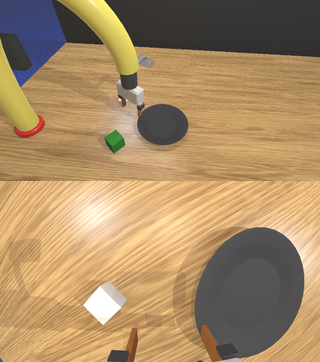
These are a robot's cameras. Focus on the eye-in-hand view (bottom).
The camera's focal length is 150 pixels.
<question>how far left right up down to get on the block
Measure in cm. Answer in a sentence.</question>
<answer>In the wrist camera view, aligning the jaws with the block takes a move of 7.2 cm left and 3.5 cm up.</answer>
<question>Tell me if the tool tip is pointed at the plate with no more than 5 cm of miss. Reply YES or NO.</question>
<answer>NO</answer>
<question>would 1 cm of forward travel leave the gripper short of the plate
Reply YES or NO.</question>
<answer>YES</answer>
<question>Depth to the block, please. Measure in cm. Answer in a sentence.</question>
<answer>The block lies at roughly 16.4 cm from the camera.</answer>
